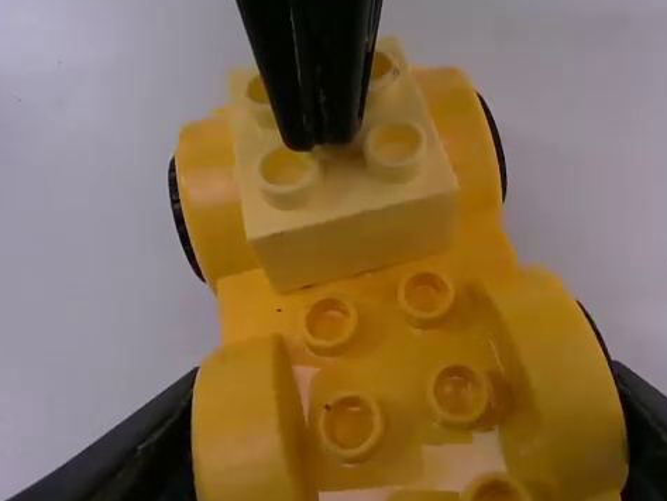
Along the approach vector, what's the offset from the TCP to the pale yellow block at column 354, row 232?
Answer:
0.7 centimeters
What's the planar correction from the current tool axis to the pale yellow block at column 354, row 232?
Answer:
left: 0.9 centimeters, up: 2.9 centimeters
